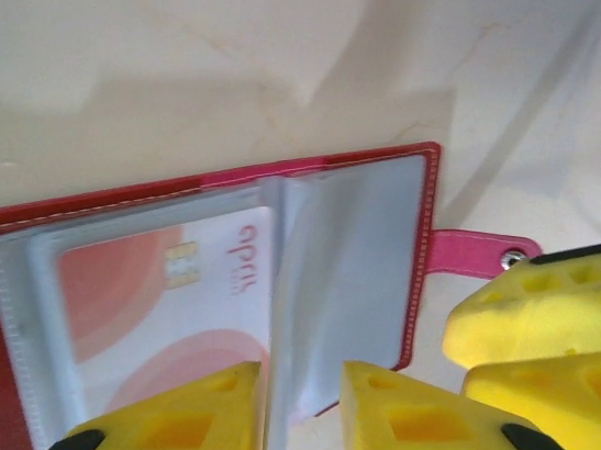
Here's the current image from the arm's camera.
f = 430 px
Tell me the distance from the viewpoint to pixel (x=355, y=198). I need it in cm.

14 cm

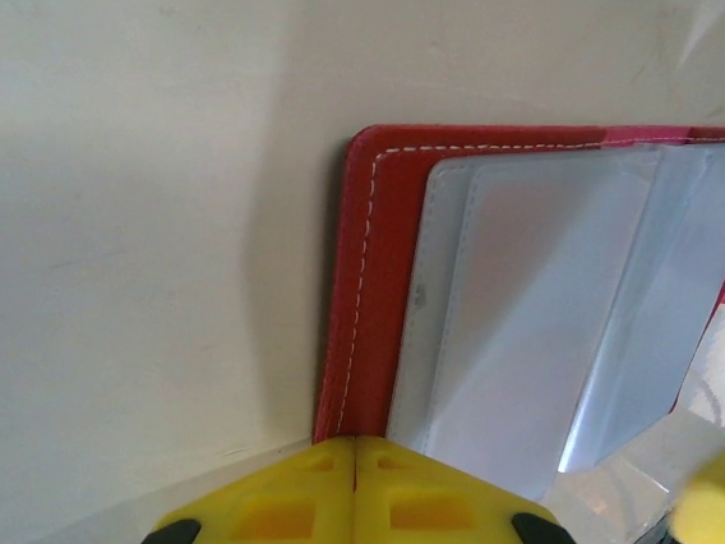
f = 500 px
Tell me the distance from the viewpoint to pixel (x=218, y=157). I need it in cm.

6 cm

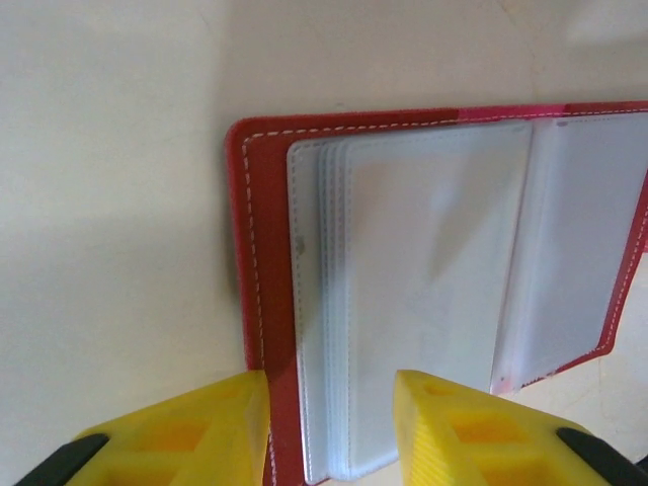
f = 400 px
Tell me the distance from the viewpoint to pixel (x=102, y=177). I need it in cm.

7 cm

